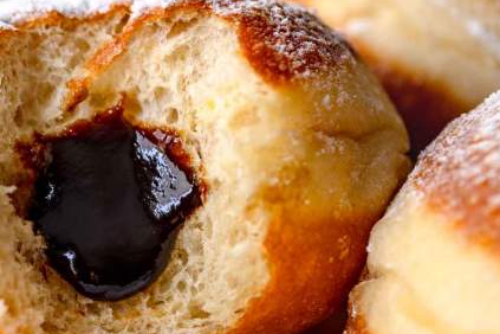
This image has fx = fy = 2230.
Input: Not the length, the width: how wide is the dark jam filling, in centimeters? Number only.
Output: 2.4
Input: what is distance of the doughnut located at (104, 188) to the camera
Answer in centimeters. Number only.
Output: 31.4
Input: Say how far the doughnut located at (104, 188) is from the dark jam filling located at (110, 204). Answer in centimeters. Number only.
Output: 0.3
